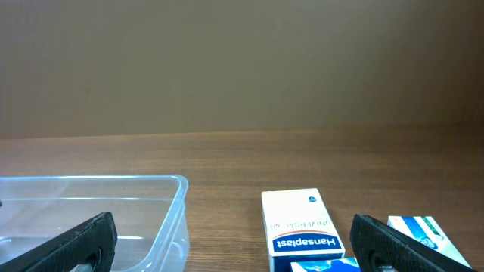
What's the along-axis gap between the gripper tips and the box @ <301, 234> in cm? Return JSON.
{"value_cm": 13.6}
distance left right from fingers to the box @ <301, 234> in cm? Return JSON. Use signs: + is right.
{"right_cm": 7.0}
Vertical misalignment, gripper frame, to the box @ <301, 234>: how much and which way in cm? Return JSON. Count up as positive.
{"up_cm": -14.8}
